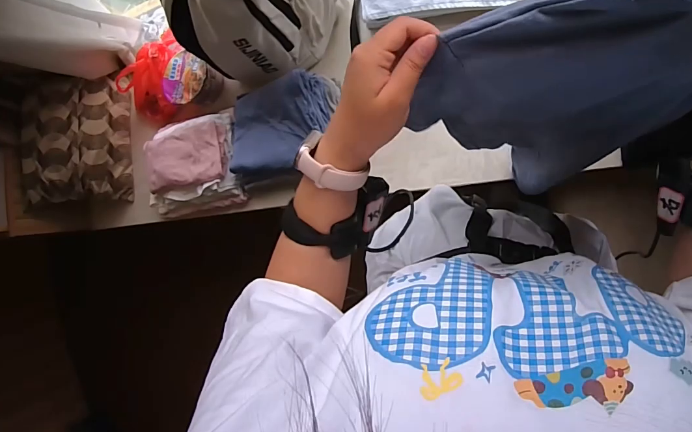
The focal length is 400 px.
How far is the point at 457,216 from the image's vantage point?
1.502 feet

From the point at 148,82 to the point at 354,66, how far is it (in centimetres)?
92.2

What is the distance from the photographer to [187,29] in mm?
730

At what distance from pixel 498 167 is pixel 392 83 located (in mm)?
612

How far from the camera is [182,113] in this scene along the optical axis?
3.150ft

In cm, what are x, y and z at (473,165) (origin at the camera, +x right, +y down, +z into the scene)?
(27.3, -11.0, 82.7)

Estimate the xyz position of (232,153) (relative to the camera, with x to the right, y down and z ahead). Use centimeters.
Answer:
(-26.7, -13.9, 89.4)

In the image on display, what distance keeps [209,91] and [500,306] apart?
898 mm

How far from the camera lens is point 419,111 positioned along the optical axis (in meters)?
0.42

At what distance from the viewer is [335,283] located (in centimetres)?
35.1

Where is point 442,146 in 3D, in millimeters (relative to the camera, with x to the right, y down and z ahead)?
(203, -148, 821)

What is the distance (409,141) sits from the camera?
83.8cm

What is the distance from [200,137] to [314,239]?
678 mm

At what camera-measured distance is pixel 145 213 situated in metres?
1.04

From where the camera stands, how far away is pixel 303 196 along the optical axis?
32.2 centimetres

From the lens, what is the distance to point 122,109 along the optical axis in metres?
1.03

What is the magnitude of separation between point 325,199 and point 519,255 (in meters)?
0.20
